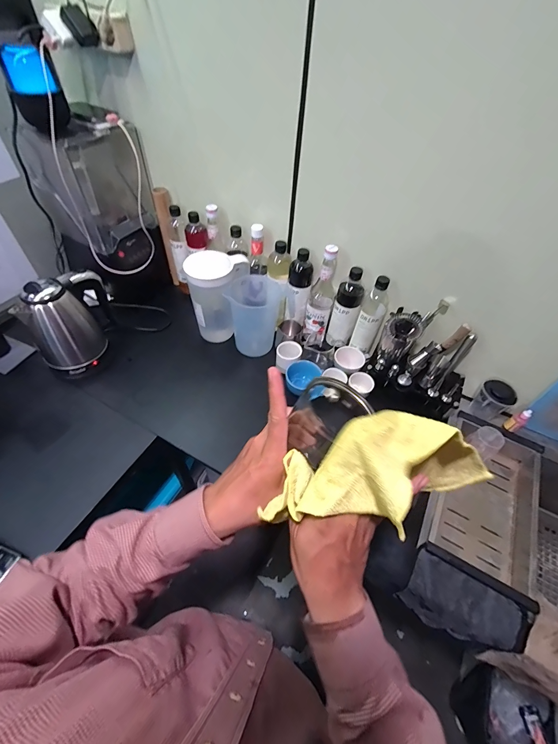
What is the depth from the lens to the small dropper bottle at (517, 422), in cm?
77.2
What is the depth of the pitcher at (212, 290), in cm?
88.4
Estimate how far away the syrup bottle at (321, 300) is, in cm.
82.1
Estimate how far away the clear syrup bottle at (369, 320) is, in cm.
81.9
